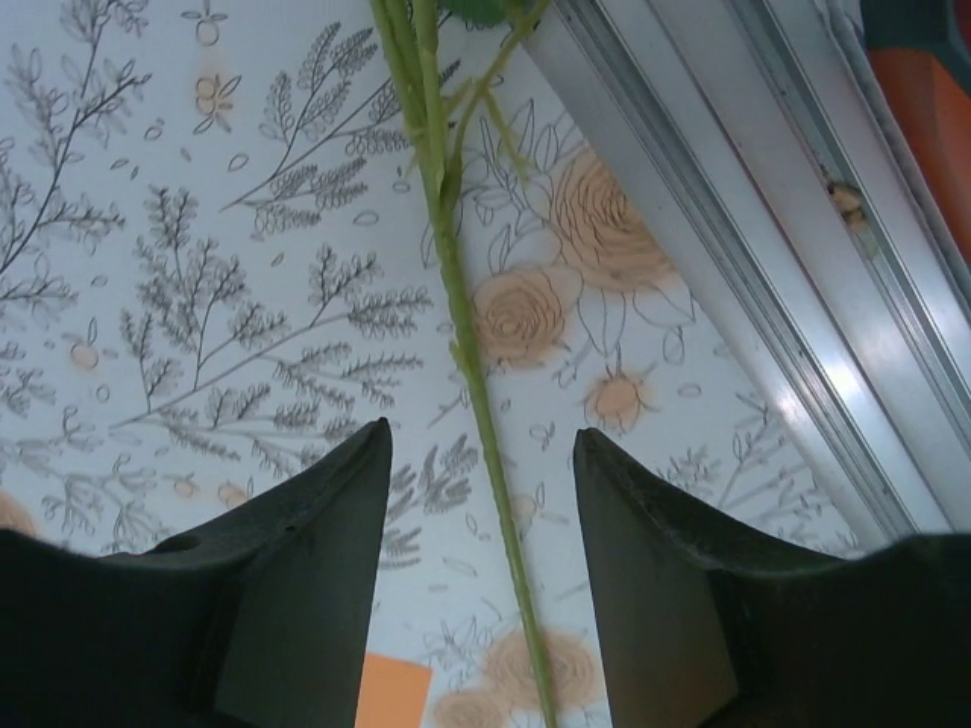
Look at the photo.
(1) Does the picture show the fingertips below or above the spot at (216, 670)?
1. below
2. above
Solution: 2.
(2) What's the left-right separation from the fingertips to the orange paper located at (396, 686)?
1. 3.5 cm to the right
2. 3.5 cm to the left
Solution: 2.
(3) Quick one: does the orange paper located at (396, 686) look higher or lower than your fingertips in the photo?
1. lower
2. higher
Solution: 1.
